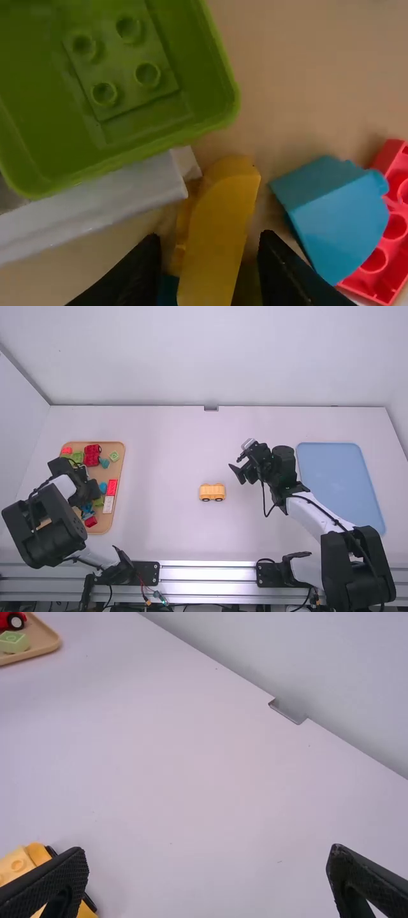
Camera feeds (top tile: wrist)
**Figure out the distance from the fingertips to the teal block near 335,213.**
1.8 inches.

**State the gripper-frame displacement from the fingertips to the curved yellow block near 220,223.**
Right by 0.1 inches, then up by 0.6 inches, then back by 0.2 inches.

